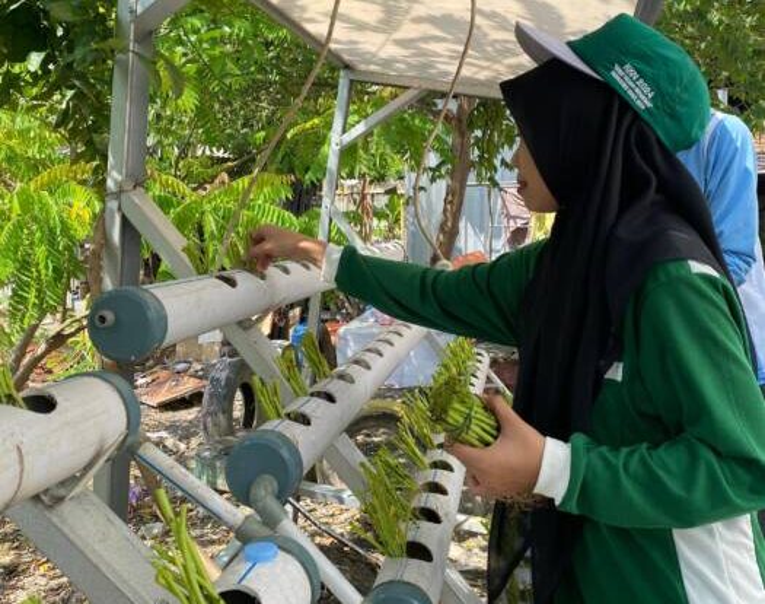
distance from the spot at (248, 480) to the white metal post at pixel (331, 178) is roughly seven feet
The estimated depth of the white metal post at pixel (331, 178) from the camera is twelve feet.
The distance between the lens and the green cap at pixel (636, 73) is five feet.
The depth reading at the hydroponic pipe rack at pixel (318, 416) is six feet.
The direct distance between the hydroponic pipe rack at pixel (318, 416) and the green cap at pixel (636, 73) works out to two feet.
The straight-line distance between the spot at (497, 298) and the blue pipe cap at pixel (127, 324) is two feet.
